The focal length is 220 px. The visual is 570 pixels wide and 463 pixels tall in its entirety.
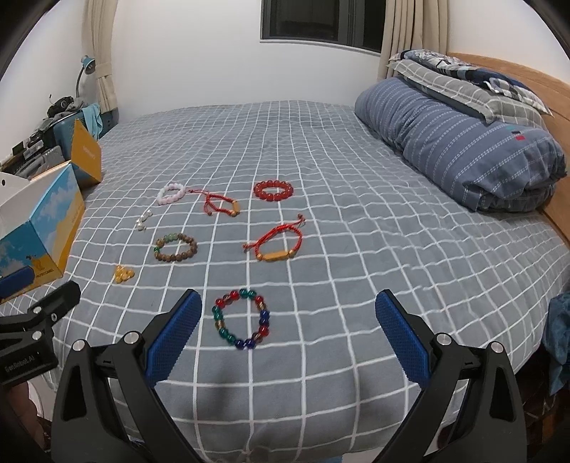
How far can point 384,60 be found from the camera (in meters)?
0.843

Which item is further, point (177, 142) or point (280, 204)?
point (177, 142)

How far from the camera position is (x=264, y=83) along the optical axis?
3.302ft

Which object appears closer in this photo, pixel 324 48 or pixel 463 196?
pixel 463 196

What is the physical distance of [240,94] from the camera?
103.3cm

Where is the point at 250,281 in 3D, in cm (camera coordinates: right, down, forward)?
(-4.5, 5.6, 23.9)

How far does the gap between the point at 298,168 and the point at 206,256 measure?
325 mm

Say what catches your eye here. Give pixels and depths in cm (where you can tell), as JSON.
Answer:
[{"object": "red bead bracelet", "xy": [273, 190]}, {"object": "red cord bracelet", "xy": [276, 242]}, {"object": "multicoloured bead bracelet", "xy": [241, 319]}, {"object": "brown bead bracelet", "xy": [176, 248]}, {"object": "grey checked bed", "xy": [321, 150], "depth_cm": 64.3}]

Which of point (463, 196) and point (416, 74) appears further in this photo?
point (416, 74)

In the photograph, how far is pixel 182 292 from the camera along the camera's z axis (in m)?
0.216

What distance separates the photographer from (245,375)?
15.6cm

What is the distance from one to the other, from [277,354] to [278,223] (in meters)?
0.192

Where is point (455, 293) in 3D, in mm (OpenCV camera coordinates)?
(221, 83, 224)

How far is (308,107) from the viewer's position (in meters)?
0.997

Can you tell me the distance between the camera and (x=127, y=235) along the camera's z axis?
281 millimetres

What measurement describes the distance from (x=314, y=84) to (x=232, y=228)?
1.107 meters

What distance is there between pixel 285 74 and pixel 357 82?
0.413 m

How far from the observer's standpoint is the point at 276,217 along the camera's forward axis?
13.11 inches
